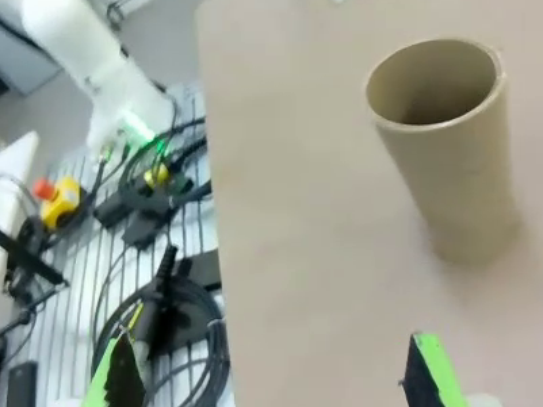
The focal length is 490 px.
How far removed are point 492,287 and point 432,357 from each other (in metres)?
0.26

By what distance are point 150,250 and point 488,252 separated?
0.55 metres

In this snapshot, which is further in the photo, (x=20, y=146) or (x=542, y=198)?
(x=20, y=146)

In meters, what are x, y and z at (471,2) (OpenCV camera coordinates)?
(0.261, -0.262, 0.566)

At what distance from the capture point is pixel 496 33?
508 mm

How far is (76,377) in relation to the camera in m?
0.66

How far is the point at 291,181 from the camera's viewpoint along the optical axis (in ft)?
1.65

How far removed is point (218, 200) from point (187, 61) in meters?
2.44

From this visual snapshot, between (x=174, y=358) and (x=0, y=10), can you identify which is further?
(x=0, y=10)

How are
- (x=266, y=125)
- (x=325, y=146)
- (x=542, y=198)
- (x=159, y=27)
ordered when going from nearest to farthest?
(x=542, y=198)
(x=325, y=146)
(x=266, y=125)
(x=159, y=27)

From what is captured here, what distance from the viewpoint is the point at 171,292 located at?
0.65 meters

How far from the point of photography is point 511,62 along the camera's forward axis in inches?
18.39

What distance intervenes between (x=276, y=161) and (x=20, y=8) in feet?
1.70

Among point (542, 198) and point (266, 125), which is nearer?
point (542, 198)

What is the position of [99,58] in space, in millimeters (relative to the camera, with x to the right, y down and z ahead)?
(-306, -258, 813)

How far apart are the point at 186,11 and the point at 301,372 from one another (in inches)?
136.39

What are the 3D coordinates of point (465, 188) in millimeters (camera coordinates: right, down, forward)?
(118, -9, 283)

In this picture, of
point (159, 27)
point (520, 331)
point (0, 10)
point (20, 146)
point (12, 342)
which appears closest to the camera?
point (520, 331)

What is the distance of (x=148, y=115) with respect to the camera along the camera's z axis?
0.91 meters

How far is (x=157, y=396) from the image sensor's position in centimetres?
58.5

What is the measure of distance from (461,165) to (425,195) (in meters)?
0.04

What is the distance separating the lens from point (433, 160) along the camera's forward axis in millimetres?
266

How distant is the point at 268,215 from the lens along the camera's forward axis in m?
0.49
